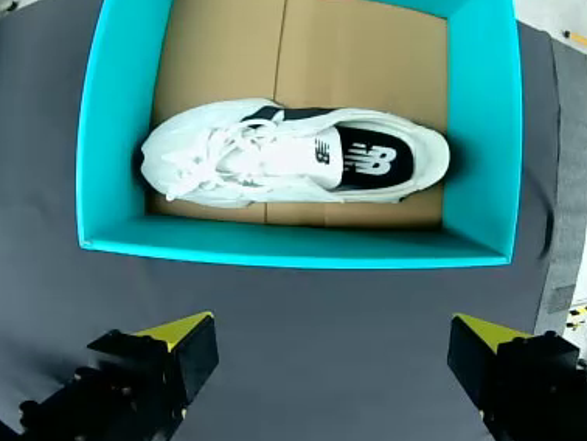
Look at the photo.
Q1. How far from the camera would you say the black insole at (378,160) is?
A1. Around 318 millimetres.

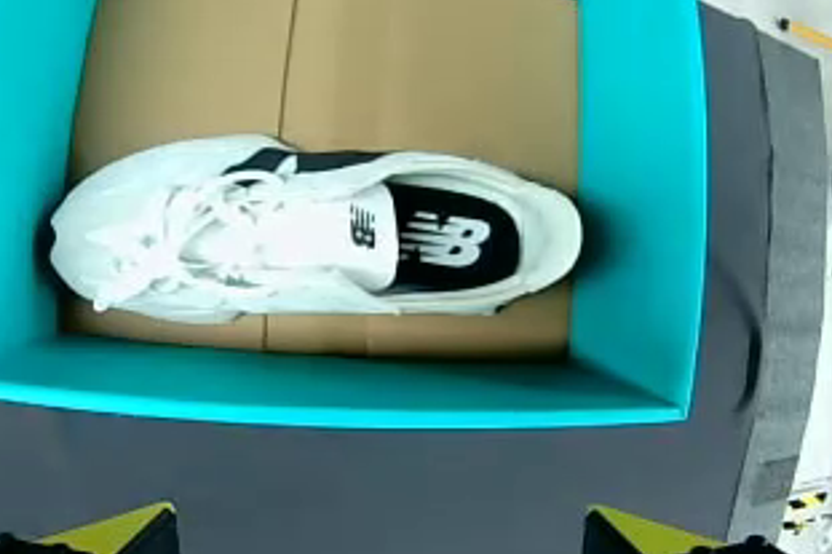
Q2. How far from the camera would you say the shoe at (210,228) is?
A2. Around 265 millimetres.

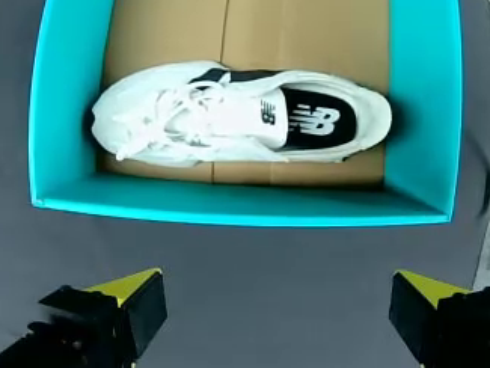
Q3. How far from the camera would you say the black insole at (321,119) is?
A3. Around 318 millimetres.

